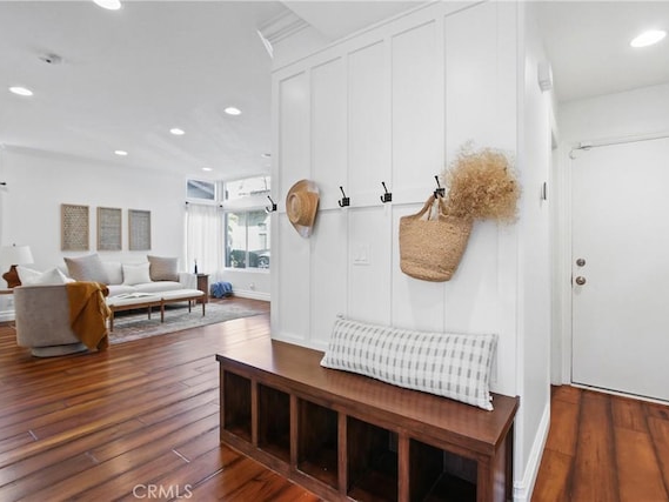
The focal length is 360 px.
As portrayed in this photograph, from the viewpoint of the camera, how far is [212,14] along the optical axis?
7.40ft

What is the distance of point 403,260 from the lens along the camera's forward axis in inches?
65.3

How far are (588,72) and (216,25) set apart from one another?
2.58m

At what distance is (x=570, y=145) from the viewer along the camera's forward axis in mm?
2994

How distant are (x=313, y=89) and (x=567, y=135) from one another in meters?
2.26

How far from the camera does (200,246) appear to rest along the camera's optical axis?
791 cm

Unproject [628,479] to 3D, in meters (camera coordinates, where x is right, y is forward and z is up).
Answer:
(1.48, 1.76, -1.15)

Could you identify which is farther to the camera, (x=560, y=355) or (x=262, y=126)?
(x=262, y=126)

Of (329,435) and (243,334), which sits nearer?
(329,435)

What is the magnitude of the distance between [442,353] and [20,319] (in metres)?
4.08

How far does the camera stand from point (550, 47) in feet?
7.19

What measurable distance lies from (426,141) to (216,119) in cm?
320

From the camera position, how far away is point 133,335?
4.53 meters

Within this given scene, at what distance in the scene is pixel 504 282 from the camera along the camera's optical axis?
154 centimetres

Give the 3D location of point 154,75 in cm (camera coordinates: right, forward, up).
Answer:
(-152, 310, 148)

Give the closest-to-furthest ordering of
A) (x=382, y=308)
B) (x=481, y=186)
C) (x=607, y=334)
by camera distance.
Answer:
1. (x=481, y=186)
2. (x=382, y=308)
3. (x=607, y=334)

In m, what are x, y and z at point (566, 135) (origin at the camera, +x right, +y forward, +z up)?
(1.99, 3.02, 0.99)

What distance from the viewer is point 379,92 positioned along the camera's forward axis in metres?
1.95

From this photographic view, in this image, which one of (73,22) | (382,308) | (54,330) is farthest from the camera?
(54,330)

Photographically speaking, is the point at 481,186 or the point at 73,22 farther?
the point at 73,22

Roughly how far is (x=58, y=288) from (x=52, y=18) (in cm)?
249

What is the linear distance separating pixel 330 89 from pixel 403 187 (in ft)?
2.68

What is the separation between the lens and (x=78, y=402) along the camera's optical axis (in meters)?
2.63
